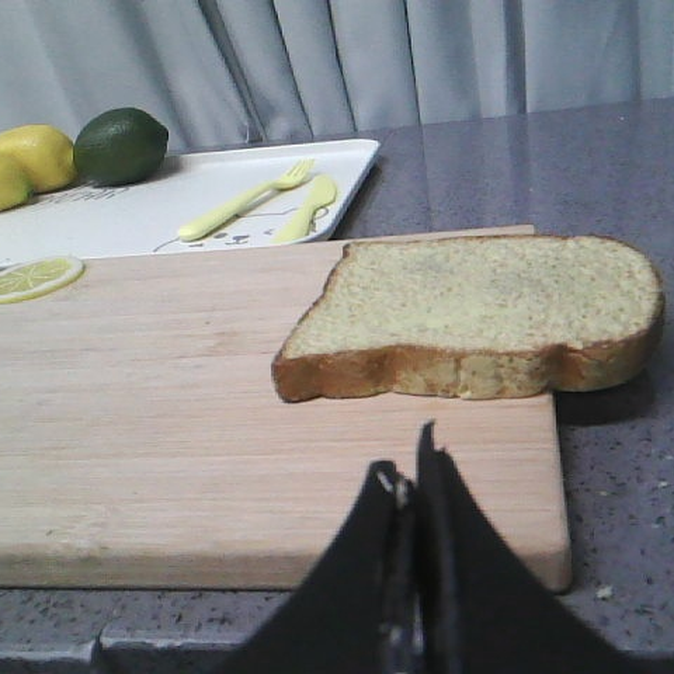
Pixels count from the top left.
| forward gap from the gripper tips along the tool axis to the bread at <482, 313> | 6.2 inches |
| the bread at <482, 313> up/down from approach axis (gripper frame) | down 0.9 inches |
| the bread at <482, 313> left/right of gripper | right |
